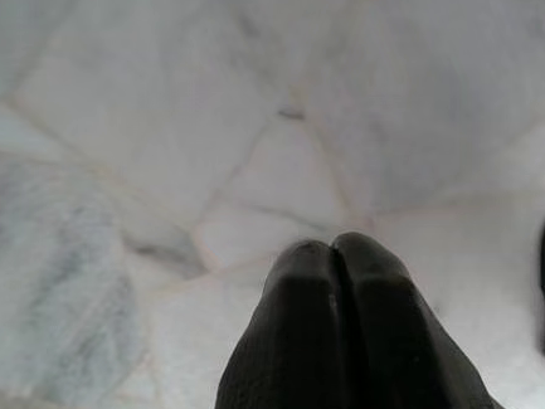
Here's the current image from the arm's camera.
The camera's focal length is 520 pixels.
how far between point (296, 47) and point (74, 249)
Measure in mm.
399 millimeters
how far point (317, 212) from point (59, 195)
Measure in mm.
355 millimeters
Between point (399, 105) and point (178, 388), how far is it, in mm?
468 millimeters
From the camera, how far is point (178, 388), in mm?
677 millimeters
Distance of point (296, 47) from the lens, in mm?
655 millimeters
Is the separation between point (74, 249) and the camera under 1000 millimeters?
Yes
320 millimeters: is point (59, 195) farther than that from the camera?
Yes
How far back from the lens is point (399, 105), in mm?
635 millimeters
